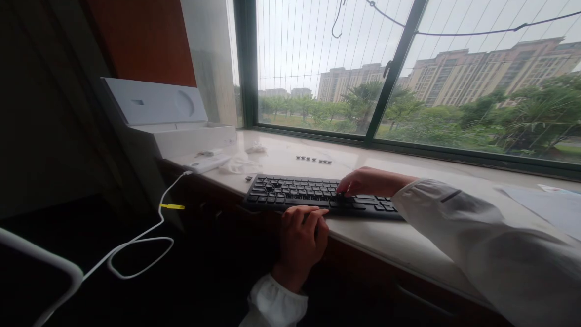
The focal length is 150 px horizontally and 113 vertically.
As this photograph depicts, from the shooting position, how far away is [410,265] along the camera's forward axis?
22.7cm

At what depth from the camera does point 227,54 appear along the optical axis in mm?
1677

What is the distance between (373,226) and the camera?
29.3 centimetres

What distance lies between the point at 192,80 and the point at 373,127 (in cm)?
98.3

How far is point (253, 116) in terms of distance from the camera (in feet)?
4.133

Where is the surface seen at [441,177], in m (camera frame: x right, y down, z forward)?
(0.584, 0.068, 0.592)

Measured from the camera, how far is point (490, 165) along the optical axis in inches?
26.23

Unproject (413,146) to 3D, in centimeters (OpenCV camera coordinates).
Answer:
(60.9, -11.1, 75.1)

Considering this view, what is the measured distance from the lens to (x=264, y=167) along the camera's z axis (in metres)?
0.539

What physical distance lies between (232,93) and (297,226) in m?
2.260

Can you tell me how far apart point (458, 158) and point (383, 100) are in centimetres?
51.2

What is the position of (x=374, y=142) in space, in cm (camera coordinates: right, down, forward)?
(46.7, -15.8, 84.8)

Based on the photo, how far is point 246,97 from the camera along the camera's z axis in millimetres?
1160

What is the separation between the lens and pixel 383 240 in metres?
0.260

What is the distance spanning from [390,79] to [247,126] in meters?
1.045

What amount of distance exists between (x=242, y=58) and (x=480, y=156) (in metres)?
1.517

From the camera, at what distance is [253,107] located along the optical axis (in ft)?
3.975

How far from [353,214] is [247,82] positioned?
127.0 cm
